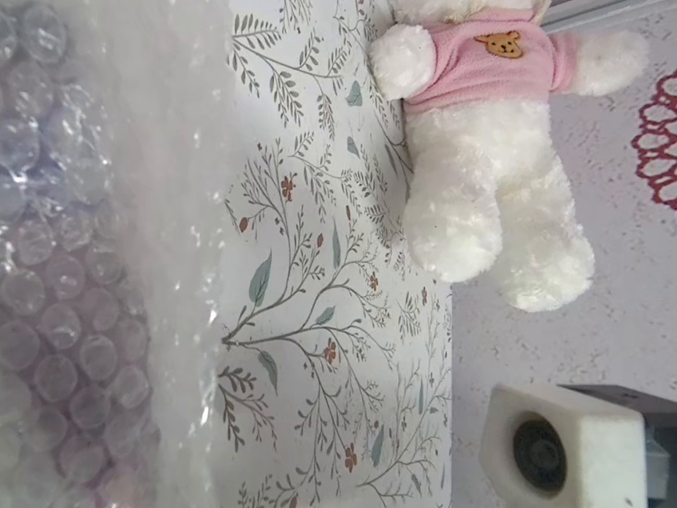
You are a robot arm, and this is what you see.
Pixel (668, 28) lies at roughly 652 millimeters from the camera.
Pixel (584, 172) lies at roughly 655 millimeters from the camera.
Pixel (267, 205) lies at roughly 263 millimeters from the camera.
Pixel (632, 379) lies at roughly 597 millimeters from the camera.
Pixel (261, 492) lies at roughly 239 millimeters from the camera.
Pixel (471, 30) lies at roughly 440 millimeters from the camera.
